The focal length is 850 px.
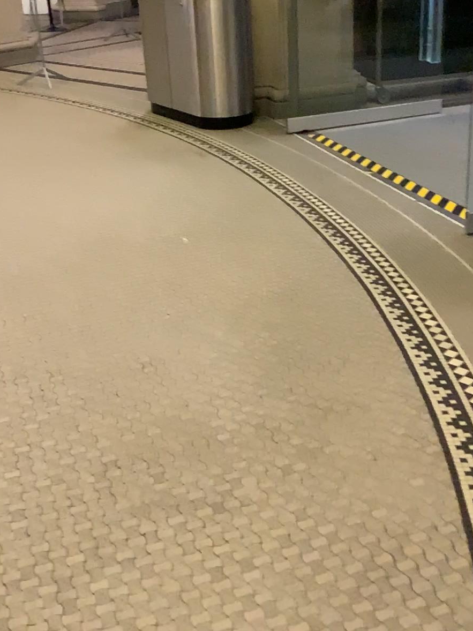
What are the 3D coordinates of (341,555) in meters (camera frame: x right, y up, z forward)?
(0.26, -0.60, 2.19)

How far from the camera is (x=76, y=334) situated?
3357mm

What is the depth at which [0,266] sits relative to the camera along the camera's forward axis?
4.01 m

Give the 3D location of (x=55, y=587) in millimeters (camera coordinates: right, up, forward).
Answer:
(-434, -654, 2150)

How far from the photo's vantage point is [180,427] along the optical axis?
109 inches

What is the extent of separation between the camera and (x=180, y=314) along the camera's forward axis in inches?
137

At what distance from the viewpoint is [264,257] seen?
397 centimetres

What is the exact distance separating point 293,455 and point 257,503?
245 mm

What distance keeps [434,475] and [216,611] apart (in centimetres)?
76

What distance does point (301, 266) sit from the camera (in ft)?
12.7

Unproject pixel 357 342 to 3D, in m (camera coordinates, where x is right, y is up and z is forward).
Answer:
(0.45, -0.10, 3.19)

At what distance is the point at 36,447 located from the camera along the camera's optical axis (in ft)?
8.83

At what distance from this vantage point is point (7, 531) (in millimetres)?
2345

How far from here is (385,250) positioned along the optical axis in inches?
157
